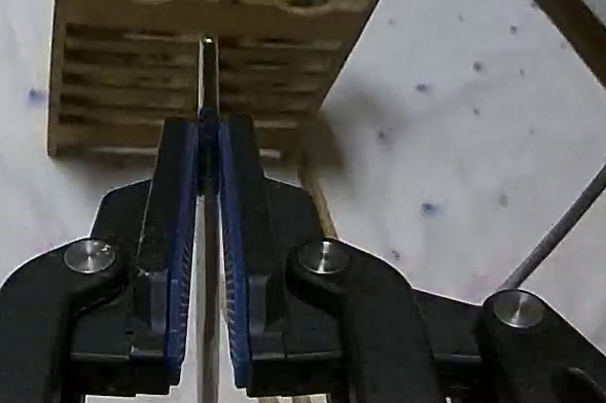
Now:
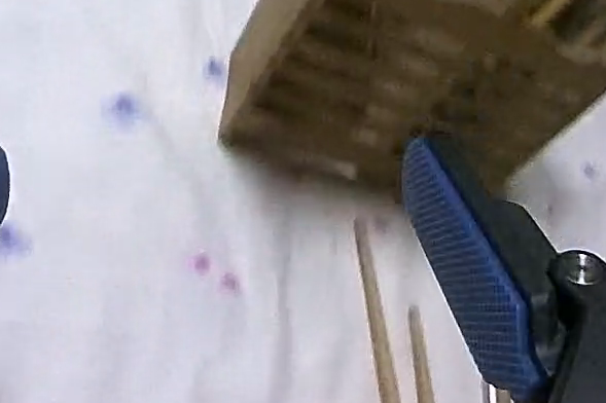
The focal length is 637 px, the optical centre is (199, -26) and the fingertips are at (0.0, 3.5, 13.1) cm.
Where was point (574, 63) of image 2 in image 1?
[311, 17]
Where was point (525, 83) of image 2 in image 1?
[278, 46]
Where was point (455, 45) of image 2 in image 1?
[195, 35]
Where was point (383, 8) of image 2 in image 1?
[117, 25]
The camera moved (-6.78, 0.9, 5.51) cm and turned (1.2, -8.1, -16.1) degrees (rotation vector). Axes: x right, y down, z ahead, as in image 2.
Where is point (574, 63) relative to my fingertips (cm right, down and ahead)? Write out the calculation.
In image 1: (311, 17)
Lens distortion: too large to triangulate
Depth by eye ≈ 21.9 cm
Right of the camera ≈ 14.9 cm
Down from the camera ≈ 3.5 cm
Offset = (right, down, depth) - fingertips = (14.9, 3.5, 21.9) - (0.0, 3.5, 13.1) = (14.9, 0.0, 8.8) cm
Between the fingers? no
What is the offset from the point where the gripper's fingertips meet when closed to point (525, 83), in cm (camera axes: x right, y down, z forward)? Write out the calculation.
In image 1: (278, 46)
Lens distortion: too large to triangulate
Depth by eye ≈ 23.1 cm
Right of the camera ≈ 13.2 cm
Down from the camera ≈ 4.4 cm
Offset = (right, down, depth) - fingertips = (13.2, 4.4, 23.1) - (0.0, 3.5, 13.1) = (13.2, 0.9, 10.0) cm
Between the fingers? no
